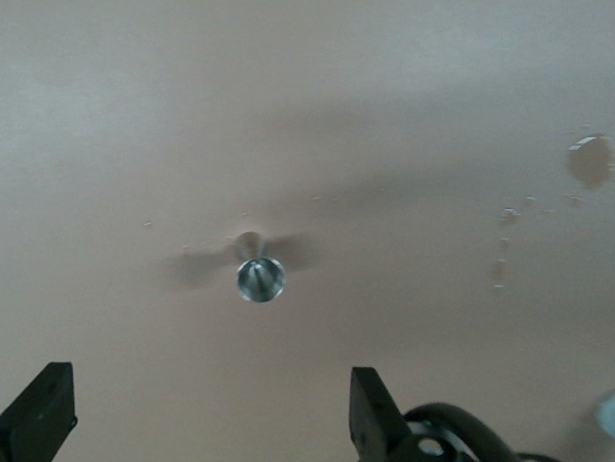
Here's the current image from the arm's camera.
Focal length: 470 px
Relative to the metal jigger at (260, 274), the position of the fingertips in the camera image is lower.
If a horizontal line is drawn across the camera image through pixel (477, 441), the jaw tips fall above it.
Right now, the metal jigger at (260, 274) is 0.31 meters from the gripper tips.
